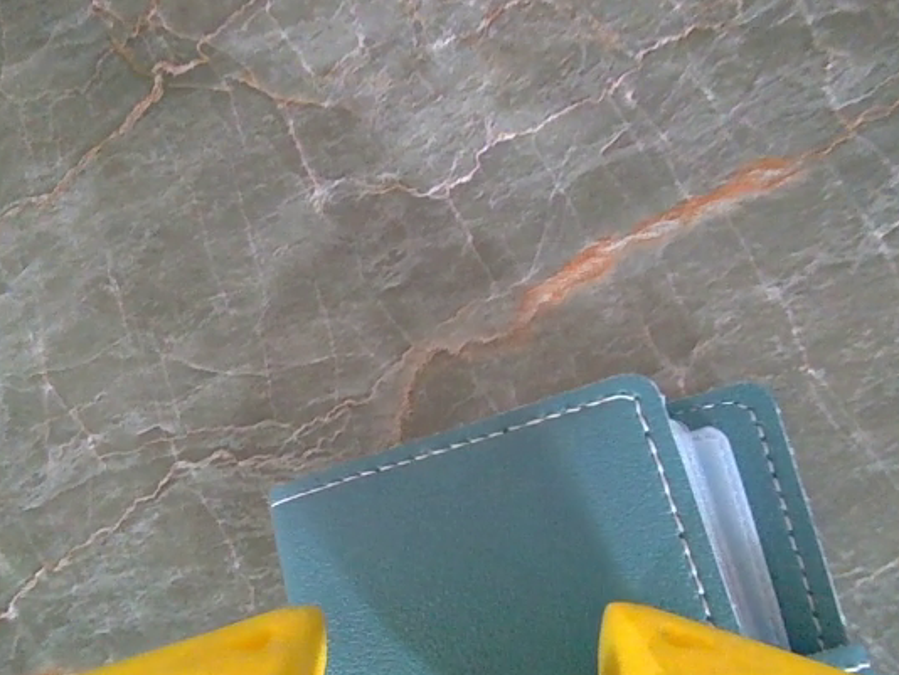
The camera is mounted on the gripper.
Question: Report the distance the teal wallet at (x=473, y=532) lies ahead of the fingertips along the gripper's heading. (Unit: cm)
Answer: 1.0 cm forward.

